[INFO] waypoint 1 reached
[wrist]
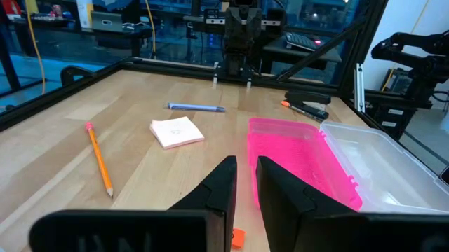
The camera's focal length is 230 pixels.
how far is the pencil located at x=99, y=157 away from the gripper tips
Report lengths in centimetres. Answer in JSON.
{"value_cm": 29.7}
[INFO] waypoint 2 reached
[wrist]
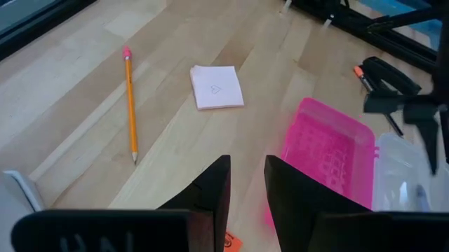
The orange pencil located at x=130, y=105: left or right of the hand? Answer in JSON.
{"value": "left"}
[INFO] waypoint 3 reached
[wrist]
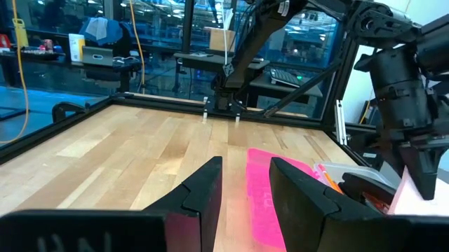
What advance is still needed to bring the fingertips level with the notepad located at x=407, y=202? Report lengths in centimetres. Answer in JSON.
{"value_cm": 14.7}
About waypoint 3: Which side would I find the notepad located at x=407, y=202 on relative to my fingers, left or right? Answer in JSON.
{"value": "right"}
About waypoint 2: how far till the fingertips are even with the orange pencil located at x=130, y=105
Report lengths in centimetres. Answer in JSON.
{"value_cm": 21.4}
